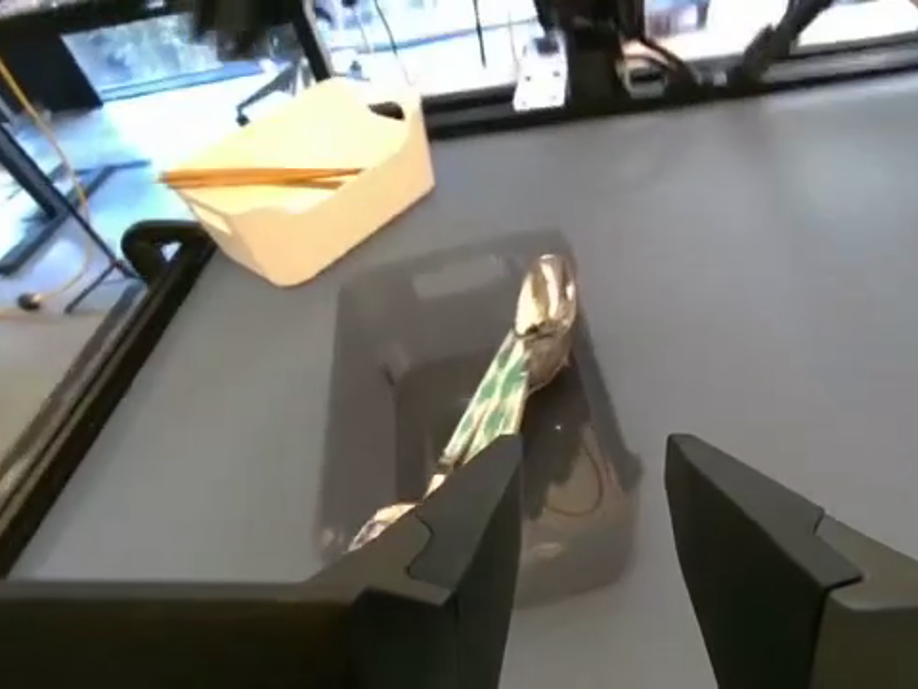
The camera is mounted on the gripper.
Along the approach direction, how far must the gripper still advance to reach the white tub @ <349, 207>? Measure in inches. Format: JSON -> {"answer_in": 16.4}
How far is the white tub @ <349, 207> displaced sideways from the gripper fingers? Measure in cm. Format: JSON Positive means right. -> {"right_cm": -16.4}
